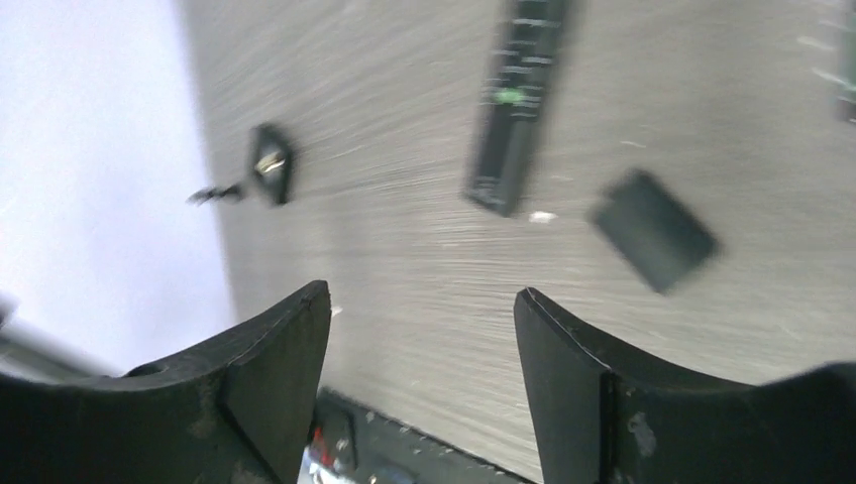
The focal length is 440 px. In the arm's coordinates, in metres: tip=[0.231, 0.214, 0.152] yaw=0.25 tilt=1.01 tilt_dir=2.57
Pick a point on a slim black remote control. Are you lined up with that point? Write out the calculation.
Slim black remote control: pixel (527, 55)
Where the gripper would land if lowered straight down: (605, 240)
Error right in the image ≈ -0.046 m
Error up in the image ≈ 0.099 m
Image right, in the arm's axes = (cos(yaw), sin(yaw)) = (cos(0.25), sin(0.25)) = (0.969, 0.247)
Image up, in the arm's axes = (-sin(yaw), cos(yaw)) = (-0.247, 0.969)
Move = error right * image right + error up * image up = -0.046 * (0.969, 0.247) + 0.099 * (-0.247, 0.969) = (-0.069, 0.085) m
Target = tip + move = (0.231, 0.214) + (-0.069, 0.085) = (0.162, 0.299) m
Length of the move = sqrt((-0.069)^2 + 0.085^2) = 0.109 m
Lined up (within 0.02 m)? 0.109 >= 0.02, so no
